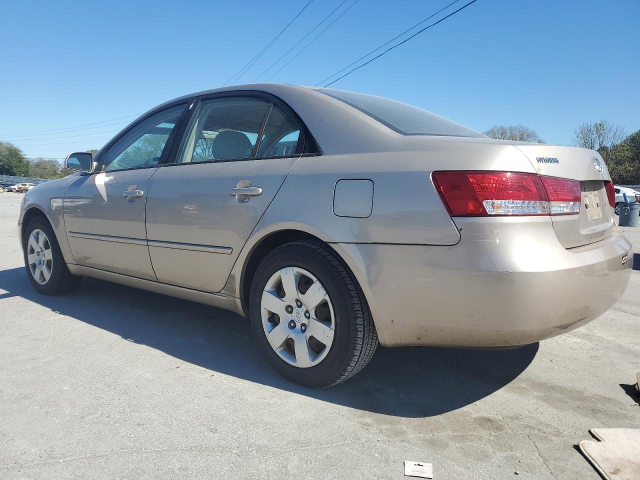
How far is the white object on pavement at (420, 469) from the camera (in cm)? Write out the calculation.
Endpoints: (403, 468), (432, 471)
True span ≈ 11.3 cm
Span in pixels = sqrt((432 - 403)^2 + (471 - 468)^2) = 29 px
Focal length ≈ 490 px
Depth = focal length * true span / span in pixels = 490 * 11.3 / 29 = 190.9 cm
